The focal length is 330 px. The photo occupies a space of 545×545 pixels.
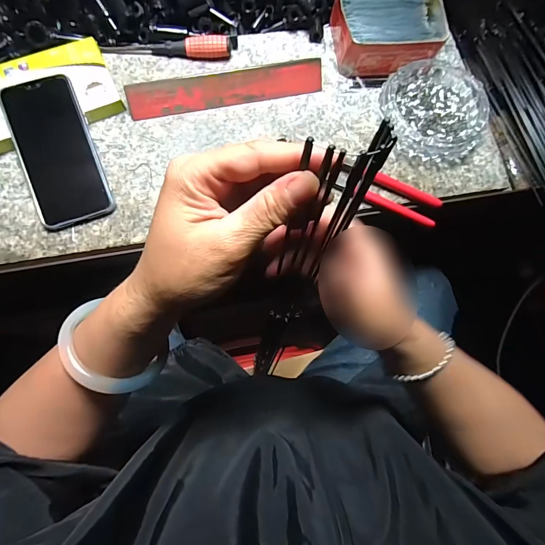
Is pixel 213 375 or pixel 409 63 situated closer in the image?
pixel 409 63

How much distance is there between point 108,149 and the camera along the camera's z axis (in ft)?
1.21

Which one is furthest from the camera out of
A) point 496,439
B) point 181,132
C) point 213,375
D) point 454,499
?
point 213,375

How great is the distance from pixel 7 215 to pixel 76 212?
0.251ft

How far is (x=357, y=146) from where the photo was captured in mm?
402

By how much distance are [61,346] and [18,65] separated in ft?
1.16

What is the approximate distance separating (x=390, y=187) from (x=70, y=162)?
1.163 feet

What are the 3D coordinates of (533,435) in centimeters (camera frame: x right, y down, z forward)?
(21.4, 13.4, 28.8)

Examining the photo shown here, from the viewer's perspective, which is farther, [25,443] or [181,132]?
[181,132]

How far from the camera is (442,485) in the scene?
0.25 meters

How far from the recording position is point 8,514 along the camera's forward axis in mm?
193

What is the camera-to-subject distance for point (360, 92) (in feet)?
1.38

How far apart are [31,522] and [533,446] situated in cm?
36.5

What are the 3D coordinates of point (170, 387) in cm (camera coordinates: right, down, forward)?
(-14.3, 15.8, 45.5)

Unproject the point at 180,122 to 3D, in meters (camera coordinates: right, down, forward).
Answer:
(-0.110, -0.180, 0.386)

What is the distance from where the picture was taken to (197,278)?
0.16 metres

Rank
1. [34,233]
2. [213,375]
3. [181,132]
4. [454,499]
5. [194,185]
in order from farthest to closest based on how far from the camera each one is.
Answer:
[213,375]
[181,132]
[34,233]
[454,499]
[194,185]

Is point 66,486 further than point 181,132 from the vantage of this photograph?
No

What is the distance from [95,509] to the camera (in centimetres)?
18.0

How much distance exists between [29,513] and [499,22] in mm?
720

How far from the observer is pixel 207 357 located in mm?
531

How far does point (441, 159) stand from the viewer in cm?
40.8

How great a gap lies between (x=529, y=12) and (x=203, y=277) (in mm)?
603
